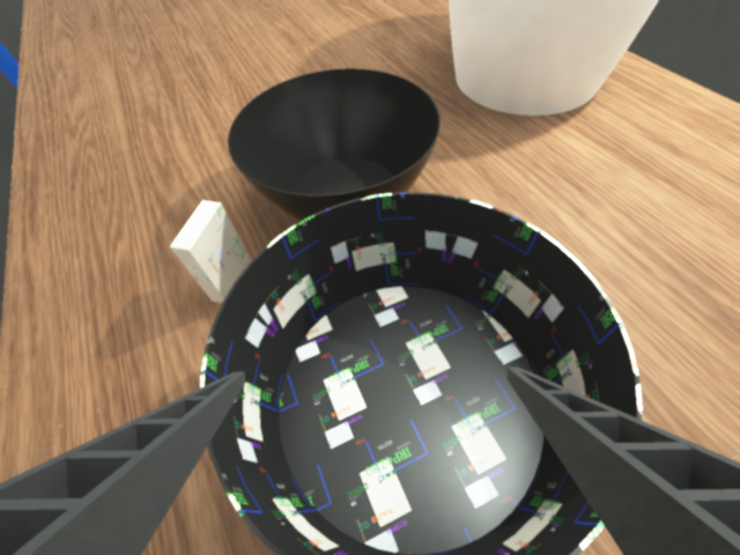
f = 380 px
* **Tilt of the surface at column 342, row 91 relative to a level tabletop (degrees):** 70 deg
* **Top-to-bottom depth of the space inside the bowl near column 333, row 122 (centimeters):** 7.4 cm
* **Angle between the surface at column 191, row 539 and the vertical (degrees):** 90 deg
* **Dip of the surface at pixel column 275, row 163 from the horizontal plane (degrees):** 62 deg
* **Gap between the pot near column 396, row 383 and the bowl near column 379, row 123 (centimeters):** 1.5 cm
